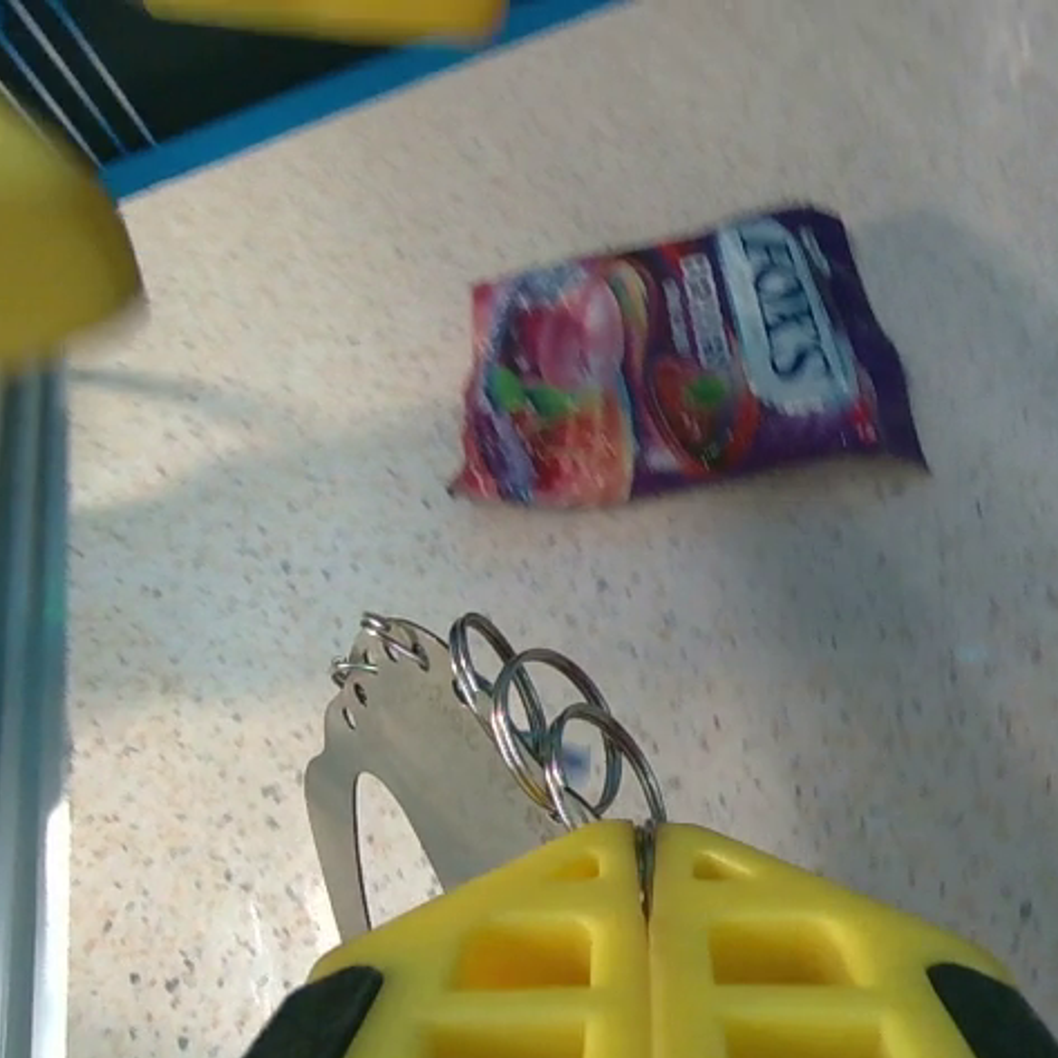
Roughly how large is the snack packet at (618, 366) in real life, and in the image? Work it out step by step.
Physical span ≈ 15.6 cm
Edge pixels: (468, 386), (883, 332)
Apparent span = √((883 - 468)² + (386 - 332)²) = 418 px
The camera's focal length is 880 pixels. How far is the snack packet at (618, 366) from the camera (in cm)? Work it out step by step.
Depth = focal length × physical span / apparent span = 880 × 15.6 / 418 = 32.8 cm
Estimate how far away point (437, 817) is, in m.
0.129
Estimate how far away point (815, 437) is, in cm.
28.9
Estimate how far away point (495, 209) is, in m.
0.430
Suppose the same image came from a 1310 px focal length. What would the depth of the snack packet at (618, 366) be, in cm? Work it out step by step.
Depth = focal length × physical span / apparent span = 1310 × 15.6 / 418 = 48.9 cm
